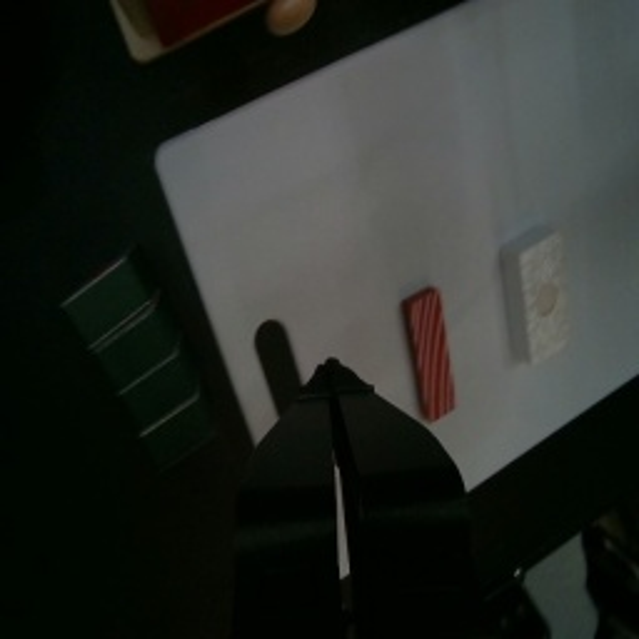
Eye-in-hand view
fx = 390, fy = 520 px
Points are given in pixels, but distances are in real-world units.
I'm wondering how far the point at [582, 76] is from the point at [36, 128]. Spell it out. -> Three hundred thirty-six millimetres.
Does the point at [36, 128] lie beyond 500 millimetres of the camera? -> No.
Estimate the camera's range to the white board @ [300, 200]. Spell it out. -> Two hundred forty-four millimetres.
